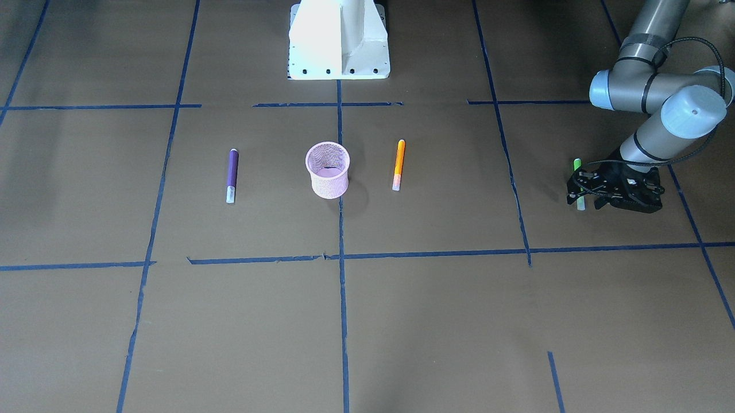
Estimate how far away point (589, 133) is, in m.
1.003
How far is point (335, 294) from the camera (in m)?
0.806
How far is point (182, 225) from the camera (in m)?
0.848
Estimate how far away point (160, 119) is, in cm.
95.9
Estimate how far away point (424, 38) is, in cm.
110.8
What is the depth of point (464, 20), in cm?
113.4
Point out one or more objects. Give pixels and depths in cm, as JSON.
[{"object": "orange highlighter pen", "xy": [401, 147], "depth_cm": 94.5}, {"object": "pink mesh pen holder", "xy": [327, 162], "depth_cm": 91.1}]
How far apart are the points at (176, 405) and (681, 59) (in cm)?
151.3
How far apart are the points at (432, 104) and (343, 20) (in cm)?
29.4
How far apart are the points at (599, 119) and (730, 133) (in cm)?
33.9
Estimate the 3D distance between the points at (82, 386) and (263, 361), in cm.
32.1
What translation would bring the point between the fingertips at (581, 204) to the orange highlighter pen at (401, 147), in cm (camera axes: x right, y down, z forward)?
-40.3, -13.8, 5.0
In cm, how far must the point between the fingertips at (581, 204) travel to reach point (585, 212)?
2.5
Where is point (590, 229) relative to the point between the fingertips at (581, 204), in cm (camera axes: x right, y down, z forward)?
1.5, 5.7, -0.8
